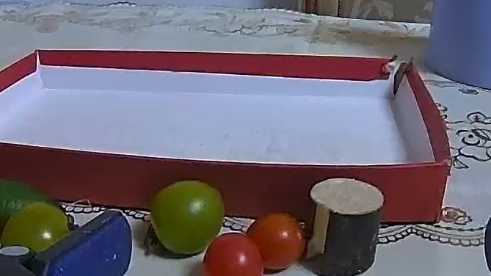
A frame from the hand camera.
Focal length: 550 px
Q: Starting a slow upward pan at the bottom of the picture, which would a viewer see before the other: the red tomato at (232, 262) or the green fruit at (187, 216)?
A: the red tomato
Q: Suppose a haze effect is added that grows stronger toward the bottom of the picture; which of the red tomato at (232, 262) or the green fruit at (187, 216) looks hazier?
A: the red tomato
